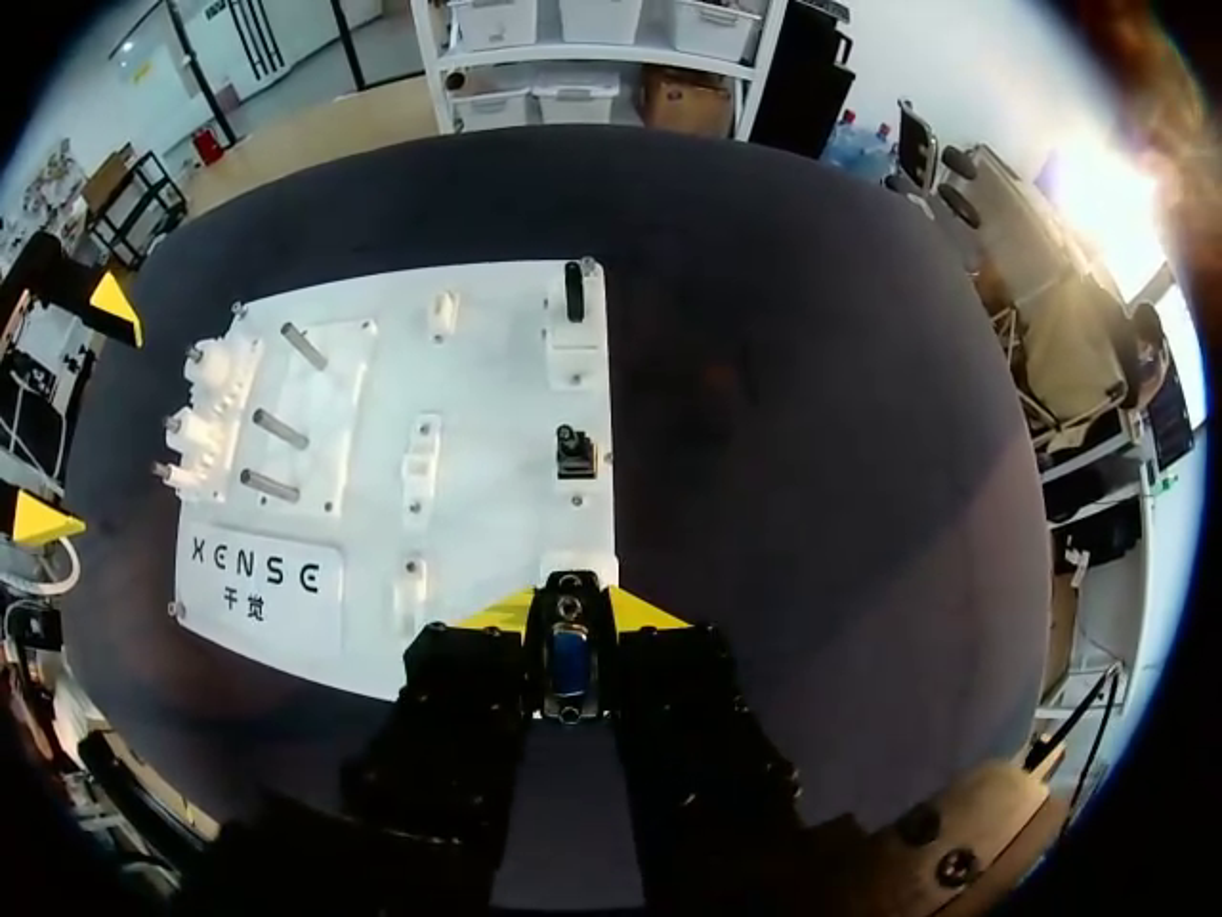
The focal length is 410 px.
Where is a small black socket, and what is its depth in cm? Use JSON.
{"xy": [575, 453], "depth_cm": 17.1}
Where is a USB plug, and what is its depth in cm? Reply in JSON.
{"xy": [562, 660], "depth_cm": 8.5}
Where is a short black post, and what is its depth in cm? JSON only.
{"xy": [573, 291], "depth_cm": 17.5}
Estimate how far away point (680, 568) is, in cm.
18.1
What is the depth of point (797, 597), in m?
0.18
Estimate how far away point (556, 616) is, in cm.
9.3
